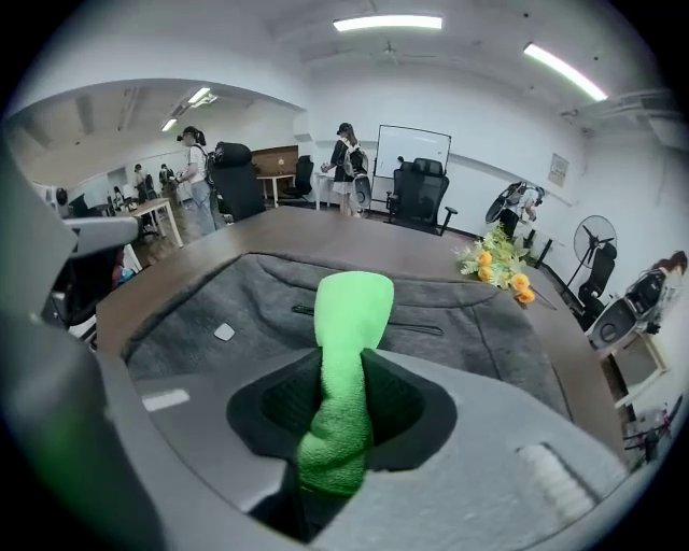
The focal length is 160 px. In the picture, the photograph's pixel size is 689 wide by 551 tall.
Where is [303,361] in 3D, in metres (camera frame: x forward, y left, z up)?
(0.084, 0.024, -0.052)

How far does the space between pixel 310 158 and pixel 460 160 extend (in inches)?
114.01

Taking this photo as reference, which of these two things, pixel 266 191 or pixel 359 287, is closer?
pixel 359 287

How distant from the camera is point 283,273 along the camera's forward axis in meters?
0.22

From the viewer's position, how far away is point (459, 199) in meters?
2.56

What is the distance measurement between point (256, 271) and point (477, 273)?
18.79 inches

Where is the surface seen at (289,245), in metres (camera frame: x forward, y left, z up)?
(0.408, 0.148, 0.060)

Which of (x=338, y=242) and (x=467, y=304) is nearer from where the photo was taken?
(x=467, y=304)

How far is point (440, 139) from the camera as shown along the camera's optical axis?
6.457 feet

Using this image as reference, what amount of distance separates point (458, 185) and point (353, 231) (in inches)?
123.30

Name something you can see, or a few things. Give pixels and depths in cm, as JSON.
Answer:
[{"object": "green cloth", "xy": [348, 354], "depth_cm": 9.5}]

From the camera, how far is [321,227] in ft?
1.73

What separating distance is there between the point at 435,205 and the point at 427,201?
87 millimetres

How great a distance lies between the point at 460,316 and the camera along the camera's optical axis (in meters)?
0.16

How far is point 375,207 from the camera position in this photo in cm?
315.7

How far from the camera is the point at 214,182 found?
78.8 cm

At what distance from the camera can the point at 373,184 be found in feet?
9.43

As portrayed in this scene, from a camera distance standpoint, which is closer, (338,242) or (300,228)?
(338,242)
